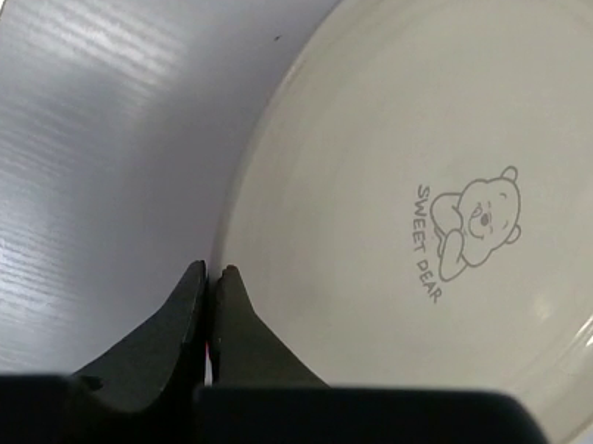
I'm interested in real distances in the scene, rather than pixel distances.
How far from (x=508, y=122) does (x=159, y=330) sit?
0.131 meters

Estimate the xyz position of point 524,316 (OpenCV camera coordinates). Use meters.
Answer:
(0.081, 0.034, 0.215)

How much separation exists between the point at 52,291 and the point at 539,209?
189 mm

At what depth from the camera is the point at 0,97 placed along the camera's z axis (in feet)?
0.685

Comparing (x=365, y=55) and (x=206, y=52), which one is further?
(x=206, y=52)

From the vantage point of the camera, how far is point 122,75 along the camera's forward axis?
0.729 ft

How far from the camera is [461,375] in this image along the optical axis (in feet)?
0.683

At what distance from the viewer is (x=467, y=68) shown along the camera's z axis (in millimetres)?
167

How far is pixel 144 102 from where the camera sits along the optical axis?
0.743ft

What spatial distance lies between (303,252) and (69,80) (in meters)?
0.123

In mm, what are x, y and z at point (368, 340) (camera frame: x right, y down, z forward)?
(22, 37, 185)

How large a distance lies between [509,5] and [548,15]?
0.015 meters

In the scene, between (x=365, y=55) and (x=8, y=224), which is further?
(x=8, y=224)

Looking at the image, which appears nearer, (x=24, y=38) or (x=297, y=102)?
(x=297, y=102)

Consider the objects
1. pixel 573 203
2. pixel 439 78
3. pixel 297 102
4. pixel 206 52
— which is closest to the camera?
pixel 297 102

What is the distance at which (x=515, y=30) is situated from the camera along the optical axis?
16.8 centimetres

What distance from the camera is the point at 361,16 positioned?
143mm

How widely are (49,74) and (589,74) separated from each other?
189 millimetres

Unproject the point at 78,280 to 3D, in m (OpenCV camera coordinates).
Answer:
(-0.092, 0.025, 0.235)

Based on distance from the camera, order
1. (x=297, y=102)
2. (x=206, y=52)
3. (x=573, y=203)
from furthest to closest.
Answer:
(x=206, y=52)
(x=573, y=203)
(x=297, y=102)

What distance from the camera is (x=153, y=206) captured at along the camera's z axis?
237mm

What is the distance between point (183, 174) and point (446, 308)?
11.6 centimetres

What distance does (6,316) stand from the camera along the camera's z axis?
0.756 feet
